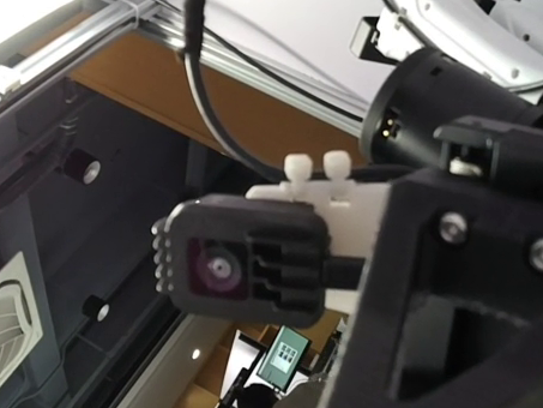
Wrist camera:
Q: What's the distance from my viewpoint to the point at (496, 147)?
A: 13.8 cm
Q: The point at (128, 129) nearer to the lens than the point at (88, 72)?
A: No
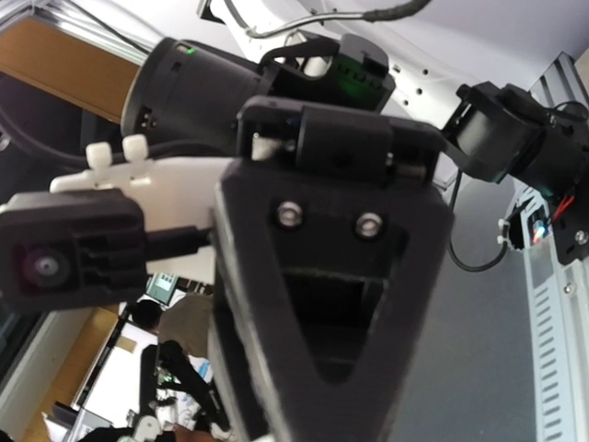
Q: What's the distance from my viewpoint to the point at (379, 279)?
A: 12.5 cm
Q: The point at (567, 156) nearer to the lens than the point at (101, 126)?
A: Yes
